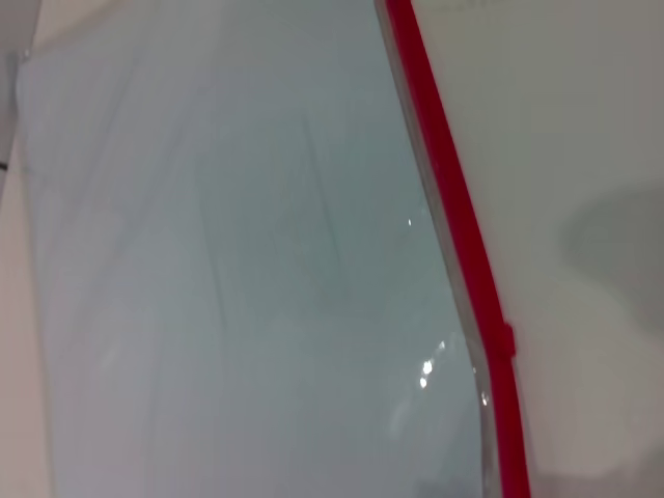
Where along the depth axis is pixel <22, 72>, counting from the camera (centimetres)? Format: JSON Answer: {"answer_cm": 36.8}
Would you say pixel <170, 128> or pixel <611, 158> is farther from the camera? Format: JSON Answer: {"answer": "pixel <170, 128>"}
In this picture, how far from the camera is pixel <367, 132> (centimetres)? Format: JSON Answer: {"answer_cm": 26.4}
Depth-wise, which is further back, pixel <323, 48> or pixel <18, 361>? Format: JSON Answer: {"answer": "pixel <18, 361>"}
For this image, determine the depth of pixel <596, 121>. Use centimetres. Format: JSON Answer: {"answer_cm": 22.4}
